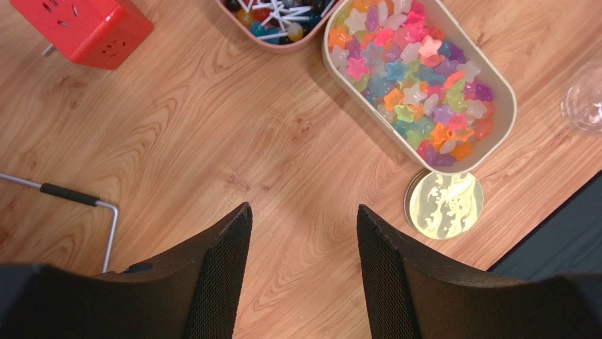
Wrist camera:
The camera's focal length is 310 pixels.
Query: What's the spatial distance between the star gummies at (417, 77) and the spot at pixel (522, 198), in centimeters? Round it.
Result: About 19 centimeters.
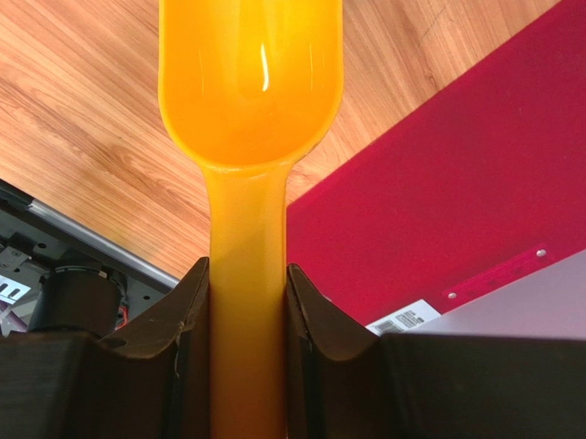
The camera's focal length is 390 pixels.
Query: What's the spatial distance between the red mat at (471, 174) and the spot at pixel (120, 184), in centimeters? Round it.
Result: About 26 centimeters.
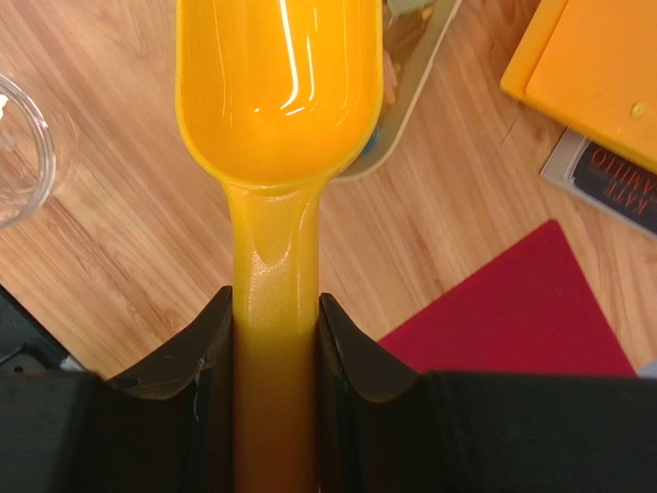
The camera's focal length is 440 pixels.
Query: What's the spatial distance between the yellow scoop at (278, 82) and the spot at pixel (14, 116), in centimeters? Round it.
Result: About 21 centimeters.
